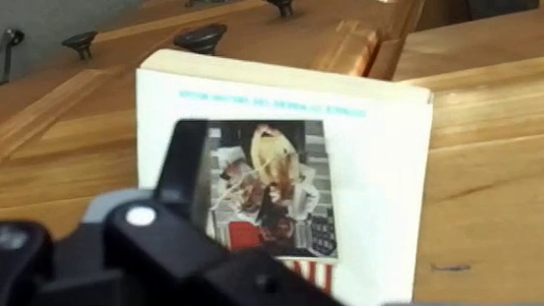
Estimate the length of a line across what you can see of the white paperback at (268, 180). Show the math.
Physical span ≈ 10.6 cm
Edges: (137, 162), (422, 202)
Span in the image = √((422 - 137)² + (202 - 162)²) = 288 px
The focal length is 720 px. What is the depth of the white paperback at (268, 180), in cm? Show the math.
Depth = focal length × physical span / span in the image = 720 × 10.6 / 288 = 26.5 cm
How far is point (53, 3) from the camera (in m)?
1.197
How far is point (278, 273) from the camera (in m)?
0.093
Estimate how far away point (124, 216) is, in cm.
11.3
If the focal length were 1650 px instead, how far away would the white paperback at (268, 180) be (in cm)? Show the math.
Depth = focal length × physical span / span in the image = 1650 × 10.6 / 288 = 60.7 cm
